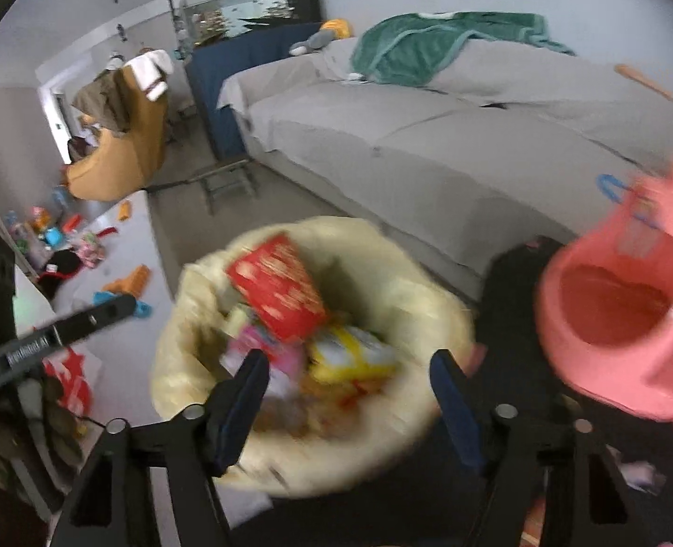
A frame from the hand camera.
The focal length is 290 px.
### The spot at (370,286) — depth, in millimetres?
233 millimetres.

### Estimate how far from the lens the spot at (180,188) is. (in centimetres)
178.0 centimetres.

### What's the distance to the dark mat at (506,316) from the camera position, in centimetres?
21.5 centimetres.

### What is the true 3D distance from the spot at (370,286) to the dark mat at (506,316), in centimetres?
12.1 centimetres.

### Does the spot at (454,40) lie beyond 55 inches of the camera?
No.

